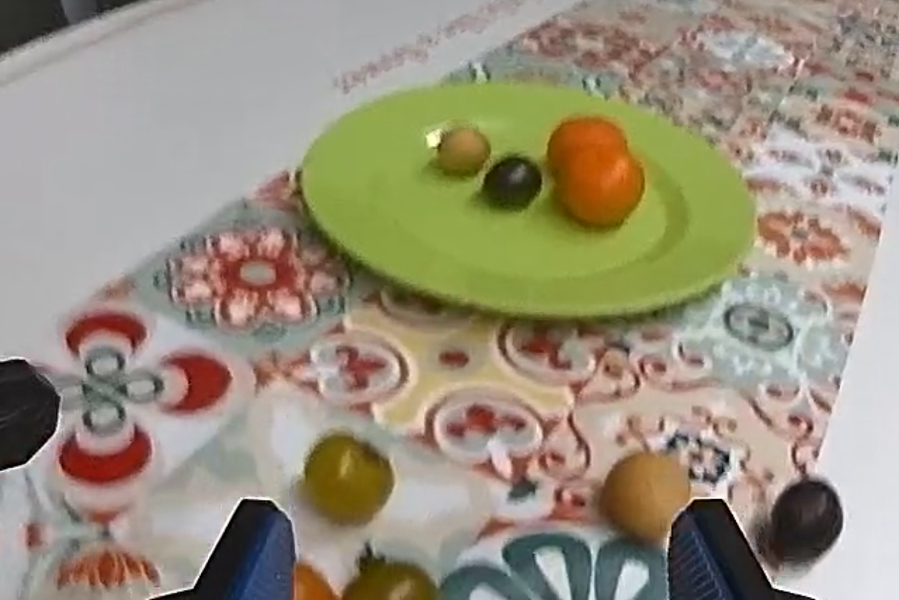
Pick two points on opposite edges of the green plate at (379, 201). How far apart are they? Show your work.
True size ≈ 21.8 cm
Edges: (303, 192), (754, 208)
Apparent size = √((754 - 303)² + (208 - 192)²) = 451 px
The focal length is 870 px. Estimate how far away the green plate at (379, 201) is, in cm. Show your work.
Distance from the camera = focal length · true size / apparent size = 870 · 21.8 / 451 = 42.1 cm
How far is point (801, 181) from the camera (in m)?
0.489
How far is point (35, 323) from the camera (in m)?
0.334
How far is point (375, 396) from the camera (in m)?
0.318
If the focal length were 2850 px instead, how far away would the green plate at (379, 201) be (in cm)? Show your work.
Distance from the camera = focal length · true size / apparent size = 2850 · 21.8 / 451 = 137.8 cm
